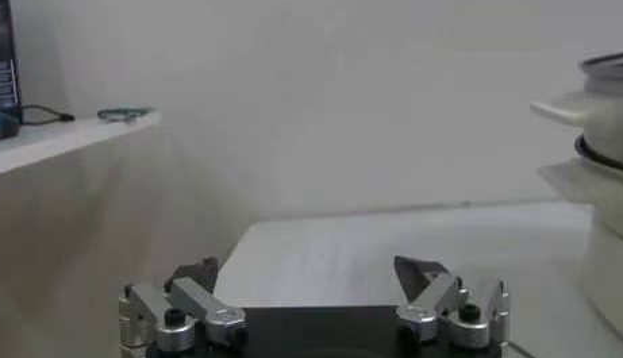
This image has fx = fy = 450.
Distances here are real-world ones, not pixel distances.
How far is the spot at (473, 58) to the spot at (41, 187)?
Roughly 80.2 cm in a straight line.

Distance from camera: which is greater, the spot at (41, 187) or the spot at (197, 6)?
The spot at (41, 187), it's more distant.

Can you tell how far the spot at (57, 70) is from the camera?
It's 76.2 cm away.

